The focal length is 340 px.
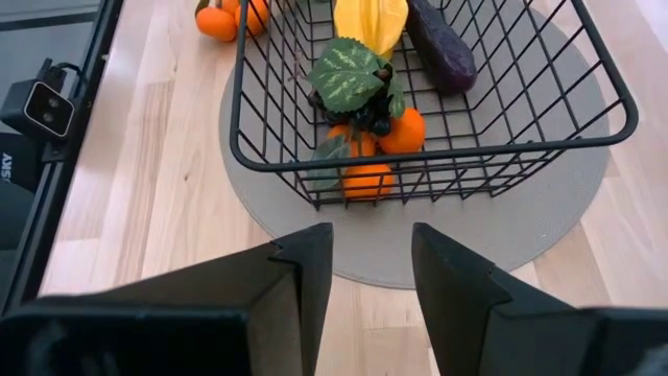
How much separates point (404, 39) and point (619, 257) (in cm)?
27.4

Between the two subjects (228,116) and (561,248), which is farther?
(228,116)

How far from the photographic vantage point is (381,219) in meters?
0.277

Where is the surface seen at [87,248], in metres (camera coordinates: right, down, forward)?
(-0.216, 0.055, 0.294)

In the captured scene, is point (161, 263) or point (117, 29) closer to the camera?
point (161, 263)

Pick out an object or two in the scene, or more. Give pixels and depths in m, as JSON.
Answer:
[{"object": "small orange", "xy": [403, 132], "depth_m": 0.258}]

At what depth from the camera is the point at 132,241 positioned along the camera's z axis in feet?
0.958

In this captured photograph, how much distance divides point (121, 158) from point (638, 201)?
465 mm

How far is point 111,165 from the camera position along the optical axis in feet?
1.088

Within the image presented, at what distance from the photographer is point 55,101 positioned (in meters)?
0.340

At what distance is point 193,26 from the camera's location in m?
0.418

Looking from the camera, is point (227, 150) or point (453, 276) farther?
point (227, 150)

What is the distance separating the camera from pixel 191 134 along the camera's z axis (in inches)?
13.42

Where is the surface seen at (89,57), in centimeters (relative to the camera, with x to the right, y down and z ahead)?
(-29.1, -15.0, 39.9)

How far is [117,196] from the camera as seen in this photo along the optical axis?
0.314 metres

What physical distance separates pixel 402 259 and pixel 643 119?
0.265 meters

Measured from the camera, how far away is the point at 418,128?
10.28 inches

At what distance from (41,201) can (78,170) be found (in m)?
0.040
